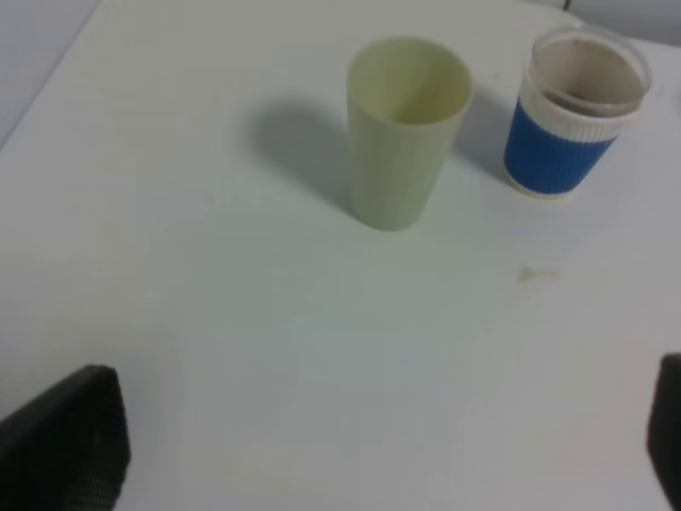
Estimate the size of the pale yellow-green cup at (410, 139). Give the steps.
Actual size ≈ 11.7 cm
Edges: (407, 37), (414, 221)
Apparent size = √((414 − 407)² + (221 − 37)²) = 184 px
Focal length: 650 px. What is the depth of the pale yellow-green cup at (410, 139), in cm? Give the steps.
Depth = focal length × actual size / apparent size = 650 × 11.7 / 184 = 41.3 cm
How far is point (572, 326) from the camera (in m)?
0.393
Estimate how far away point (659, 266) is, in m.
0.426
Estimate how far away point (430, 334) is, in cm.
38.3
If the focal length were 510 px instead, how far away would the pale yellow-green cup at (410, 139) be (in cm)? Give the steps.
Depth = focal length × actual size / apparent size = 510 × 11.7 / 184 = 32.4 cm
